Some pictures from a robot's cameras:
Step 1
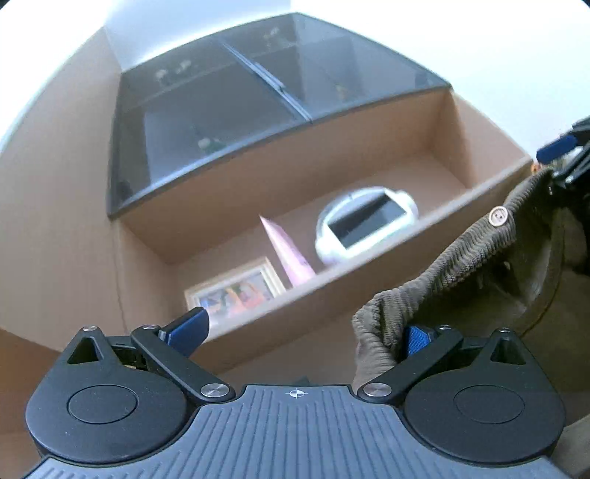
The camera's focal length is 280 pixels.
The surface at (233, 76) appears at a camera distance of 72.7 centimeters.
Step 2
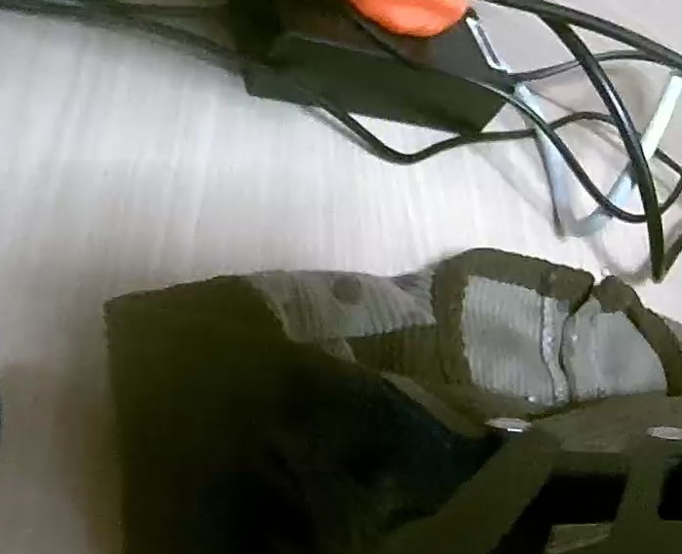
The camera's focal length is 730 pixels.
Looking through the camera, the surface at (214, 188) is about 22.1 centimeters away.
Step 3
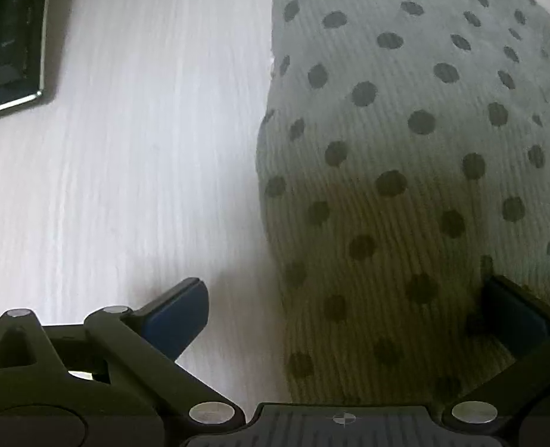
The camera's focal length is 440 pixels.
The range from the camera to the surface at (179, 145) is 21.3 centimeters.
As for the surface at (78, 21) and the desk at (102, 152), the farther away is the surface at (78, 21).
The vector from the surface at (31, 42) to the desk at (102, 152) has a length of 8.9 centimeters.
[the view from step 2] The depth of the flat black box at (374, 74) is 25.4 centimeters.
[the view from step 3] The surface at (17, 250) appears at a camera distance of 18.3 centimeters.
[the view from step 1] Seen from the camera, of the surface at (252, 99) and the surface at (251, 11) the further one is the surface at (251, 11).
